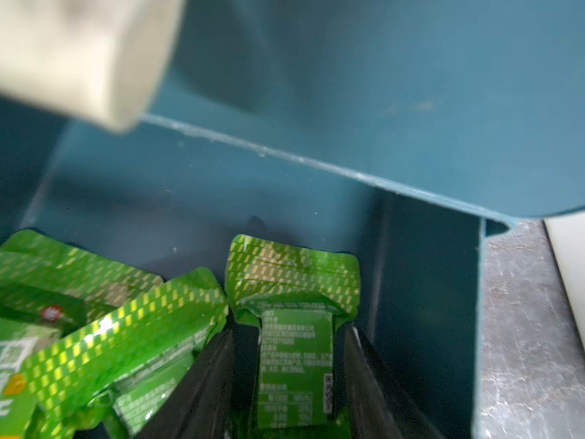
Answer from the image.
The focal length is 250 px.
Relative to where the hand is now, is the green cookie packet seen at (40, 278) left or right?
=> That's left.
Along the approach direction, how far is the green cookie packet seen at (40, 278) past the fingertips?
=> It's 20 mm.
